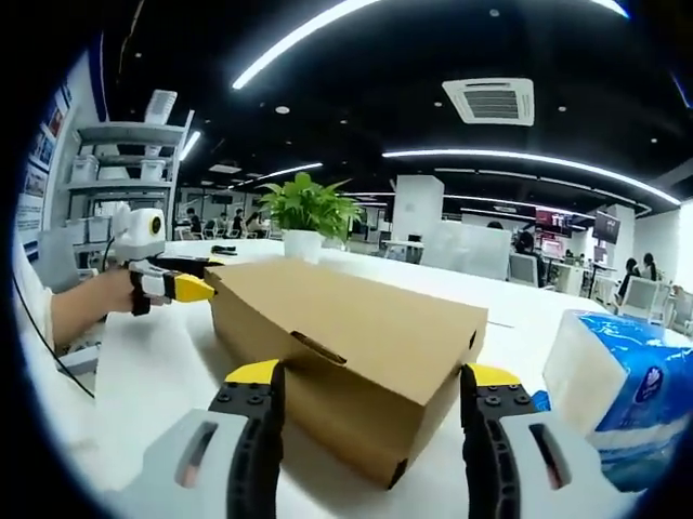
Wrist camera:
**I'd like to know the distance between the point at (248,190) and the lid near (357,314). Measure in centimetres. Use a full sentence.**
The real-world distance between the point at (248,190) and the lid near (357,314) is approximately 606.6 cm.

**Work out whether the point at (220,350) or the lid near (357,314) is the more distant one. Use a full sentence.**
Of the two, the point at (220,350) and the lid near (357,314), the farther is the point at (220,350).

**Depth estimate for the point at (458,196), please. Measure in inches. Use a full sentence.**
The distance from the camera to the point at (458,196) is 207.4 in.

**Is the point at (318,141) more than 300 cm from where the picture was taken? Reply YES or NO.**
YES

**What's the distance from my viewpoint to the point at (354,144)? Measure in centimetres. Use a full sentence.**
The range from the camera to the point at (354,144) is 396.7 cm.

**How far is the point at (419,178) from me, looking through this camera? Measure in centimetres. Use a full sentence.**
The range from the camera to the point at (419,178) is 548.7 cm.

